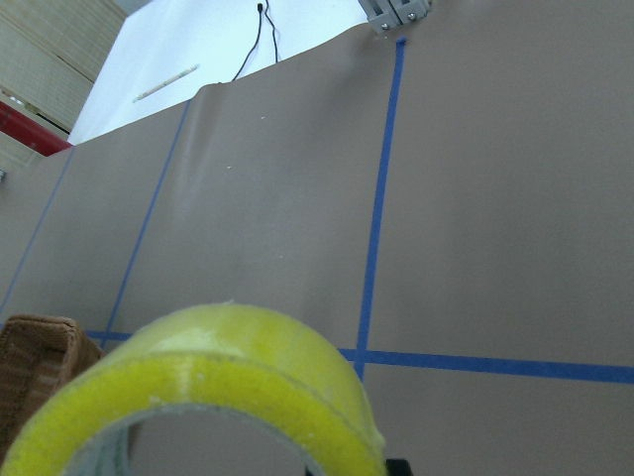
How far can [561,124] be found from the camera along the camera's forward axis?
36.4cm

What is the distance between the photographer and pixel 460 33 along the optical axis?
47.7cm

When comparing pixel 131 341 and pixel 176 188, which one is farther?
pixel 176 188

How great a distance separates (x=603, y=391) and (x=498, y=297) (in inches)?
3.43

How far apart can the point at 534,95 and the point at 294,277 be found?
0.276 meters

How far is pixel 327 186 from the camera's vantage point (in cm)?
49.8

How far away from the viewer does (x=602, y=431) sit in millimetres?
263

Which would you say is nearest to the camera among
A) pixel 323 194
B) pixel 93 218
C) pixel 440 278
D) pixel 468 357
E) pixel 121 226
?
pixel 468 357

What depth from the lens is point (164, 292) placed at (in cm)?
60.0

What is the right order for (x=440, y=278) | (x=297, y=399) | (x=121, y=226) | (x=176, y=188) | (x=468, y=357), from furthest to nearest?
(x=121, y=226), (x=176, y=188), (x=440, y=278), (x=468, y=357), (x=297, y=399)

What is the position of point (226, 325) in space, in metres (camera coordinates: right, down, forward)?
(-0.024, 0.024, 0.121)

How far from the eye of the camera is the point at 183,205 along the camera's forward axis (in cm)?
66.4

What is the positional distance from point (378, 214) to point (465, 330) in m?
0.143

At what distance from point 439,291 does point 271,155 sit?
30.8 cm

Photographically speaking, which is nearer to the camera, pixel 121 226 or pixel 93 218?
pixel 121 226

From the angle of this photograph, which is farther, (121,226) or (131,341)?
(121,226)

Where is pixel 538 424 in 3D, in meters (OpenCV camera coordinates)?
(0.138, 0.117, 0.284)

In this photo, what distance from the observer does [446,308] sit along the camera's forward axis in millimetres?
354

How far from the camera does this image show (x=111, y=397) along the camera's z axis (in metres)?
0.097

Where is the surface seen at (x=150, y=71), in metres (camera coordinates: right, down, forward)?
(-0.478, -0.470, 1.305)

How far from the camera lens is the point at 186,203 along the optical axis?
2.169 feet

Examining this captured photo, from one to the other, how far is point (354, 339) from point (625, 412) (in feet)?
0.645

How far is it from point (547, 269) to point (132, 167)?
2.397 ft
